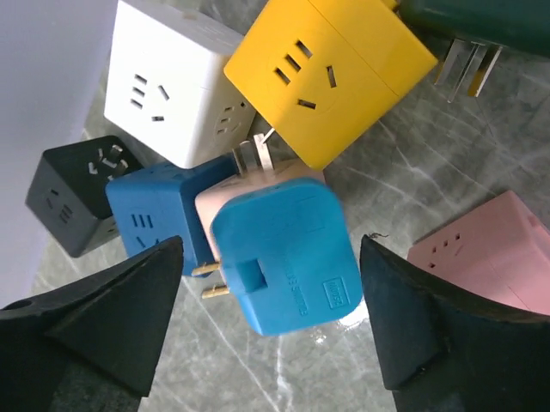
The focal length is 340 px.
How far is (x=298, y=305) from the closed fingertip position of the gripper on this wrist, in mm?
30

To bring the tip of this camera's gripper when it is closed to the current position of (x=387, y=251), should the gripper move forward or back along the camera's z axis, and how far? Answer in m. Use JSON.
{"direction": "back", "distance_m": 0.026}

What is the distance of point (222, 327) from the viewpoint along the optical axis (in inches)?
11.46

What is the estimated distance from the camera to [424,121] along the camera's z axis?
6.52 inches

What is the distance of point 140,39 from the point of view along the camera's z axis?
0.149 metres

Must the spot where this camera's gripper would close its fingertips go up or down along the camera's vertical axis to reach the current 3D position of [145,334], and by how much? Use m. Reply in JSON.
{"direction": "down", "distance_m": 0.025}

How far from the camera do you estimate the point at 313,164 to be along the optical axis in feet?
0.448

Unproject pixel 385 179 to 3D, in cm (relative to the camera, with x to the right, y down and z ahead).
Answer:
(5.7, -1.3, 18.5)

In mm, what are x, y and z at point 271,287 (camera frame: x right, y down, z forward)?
(-4, 37, 149)

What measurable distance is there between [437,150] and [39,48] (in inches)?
9.20

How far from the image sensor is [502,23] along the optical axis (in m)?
0.106

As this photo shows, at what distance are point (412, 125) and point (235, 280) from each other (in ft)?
0.376

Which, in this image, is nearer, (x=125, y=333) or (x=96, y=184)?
(x=125, y=333)

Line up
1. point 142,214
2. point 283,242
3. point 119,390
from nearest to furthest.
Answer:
point 119,390 → point 283,242 → point 142,214

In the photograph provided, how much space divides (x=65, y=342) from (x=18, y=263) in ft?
1.270

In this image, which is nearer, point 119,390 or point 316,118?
point 119,390

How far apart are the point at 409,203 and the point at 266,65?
10.7 centimetres

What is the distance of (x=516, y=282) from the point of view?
0.118m

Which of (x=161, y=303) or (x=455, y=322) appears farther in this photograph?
(x=161, y=303)

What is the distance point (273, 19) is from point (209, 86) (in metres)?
0.039

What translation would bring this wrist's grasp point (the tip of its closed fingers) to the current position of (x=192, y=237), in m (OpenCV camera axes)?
(-0.043, -0.001, 0.033)

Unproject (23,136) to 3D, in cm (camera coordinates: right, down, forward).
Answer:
(-18.6, -4.9, 24.0)

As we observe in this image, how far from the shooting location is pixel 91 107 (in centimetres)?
25.8

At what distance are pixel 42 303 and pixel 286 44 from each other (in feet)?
0.363

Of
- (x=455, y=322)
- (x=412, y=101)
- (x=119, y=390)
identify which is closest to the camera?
(x=455, y=322)

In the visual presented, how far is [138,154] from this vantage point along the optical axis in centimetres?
25.3

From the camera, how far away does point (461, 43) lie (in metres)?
0.131
